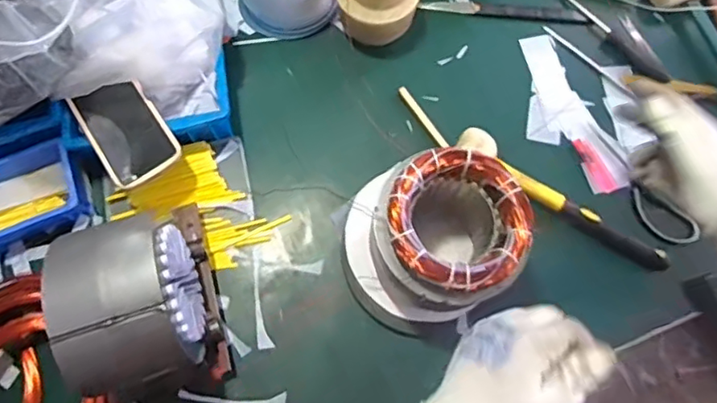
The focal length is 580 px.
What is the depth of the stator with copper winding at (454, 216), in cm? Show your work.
Opposite edges: (449, 147), (449, 306)
Real span parallel to the image plane ≈ 17.4 cm
Apparent span = 306 − 147 = 159 px
Distance from the camera = focal length × real span ÷ apparent span = 580 × 17.4 ÷ 159 = 63.5 cm
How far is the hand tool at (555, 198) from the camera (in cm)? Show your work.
Opposite edges: (462, 132), (665, 269)
Real span parallel to the image plane ≈ 30.4 cm
Apparent span = √((665 − 462)² + (269 − 132)²) = 245 px
Distance from the camera = focal length × real span ÷ apparent span = 580 × 30.4 ÷ 245 = 72.0 cm
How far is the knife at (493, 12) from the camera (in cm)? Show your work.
Opposite edges: (418, 5), (585, 18)
Real span parallel to the image plane ≈ 24.8 cm
Apparent span = √((585 − 418)² + (18 − 5)²) = 168 px
Distance from the camera = focal length × real span ÷ apparent span = 580 × 24.8 ÷ 168 = 85.6 cm
